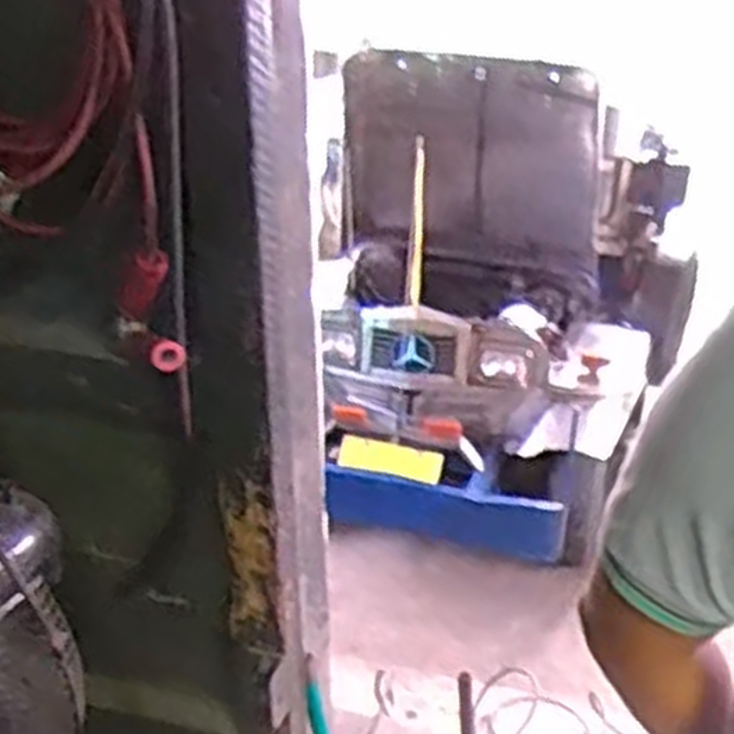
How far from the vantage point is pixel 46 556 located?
3.510ft

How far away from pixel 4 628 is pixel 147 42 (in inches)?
22.14

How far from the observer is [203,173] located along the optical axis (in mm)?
1036

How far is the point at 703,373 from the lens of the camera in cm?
59.0

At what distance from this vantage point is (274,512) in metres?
1.150

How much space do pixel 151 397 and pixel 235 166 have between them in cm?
27.0

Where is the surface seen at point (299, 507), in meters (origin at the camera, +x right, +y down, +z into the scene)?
(-0.077, 0.161, 1.228)

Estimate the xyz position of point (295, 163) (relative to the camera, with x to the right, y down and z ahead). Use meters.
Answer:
(-0.072, -0.200, 1.108)

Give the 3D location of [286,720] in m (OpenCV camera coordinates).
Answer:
(-0.096, 0.422, 1.261)

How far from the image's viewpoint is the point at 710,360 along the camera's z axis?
1.932 feet

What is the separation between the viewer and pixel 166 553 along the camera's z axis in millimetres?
1233

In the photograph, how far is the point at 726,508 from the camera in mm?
586

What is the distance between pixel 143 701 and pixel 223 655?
0.359 ft

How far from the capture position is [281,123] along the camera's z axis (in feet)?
3.555

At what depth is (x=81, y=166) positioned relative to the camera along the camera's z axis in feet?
3.392
